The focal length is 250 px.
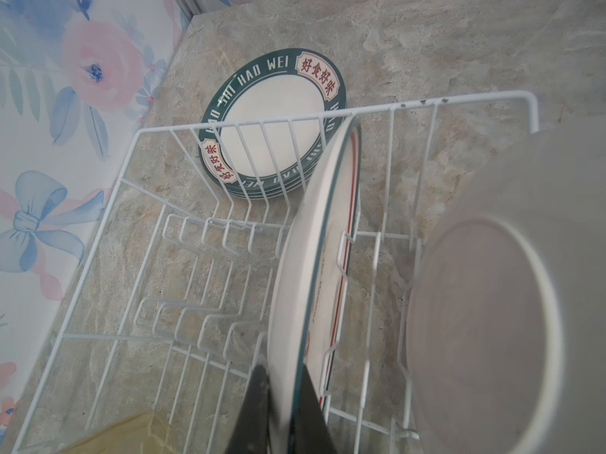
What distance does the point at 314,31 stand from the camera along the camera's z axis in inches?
15.76

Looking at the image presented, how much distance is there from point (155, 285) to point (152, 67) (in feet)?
1.402

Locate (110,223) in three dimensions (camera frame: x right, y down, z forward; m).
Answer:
(-0.322, -0.005, 0.394)

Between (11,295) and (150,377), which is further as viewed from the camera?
(11,295)

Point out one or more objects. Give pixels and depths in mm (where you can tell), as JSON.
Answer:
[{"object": "dish rack", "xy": [472, 98]}, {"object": "red-printed plate", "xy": [299, 275], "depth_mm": 70}]

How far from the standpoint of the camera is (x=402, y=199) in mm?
279

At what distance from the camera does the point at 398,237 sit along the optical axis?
0.875 feet

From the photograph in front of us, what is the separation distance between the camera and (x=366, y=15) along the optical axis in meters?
0.379

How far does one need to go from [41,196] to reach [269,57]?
39.5cm

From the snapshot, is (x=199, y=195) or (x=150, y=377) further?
(x=199, y=195)

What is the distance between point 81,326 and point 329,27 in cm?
55.6

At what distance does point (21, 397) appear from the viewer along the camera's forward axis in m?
0.349

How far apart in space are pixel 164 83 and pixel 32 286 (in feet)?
1.302

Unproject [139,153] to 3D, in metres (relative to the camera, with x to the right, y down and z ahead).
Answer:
(-0.291, -0.123, 0.429)

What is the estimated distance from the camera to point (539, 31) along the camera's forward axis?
0.300 m

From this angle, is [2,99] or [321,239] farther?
[2,99]

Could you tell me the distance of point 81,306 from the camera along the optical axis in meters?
0.354

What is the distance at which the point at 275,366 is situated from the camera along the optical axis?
3.06 inches
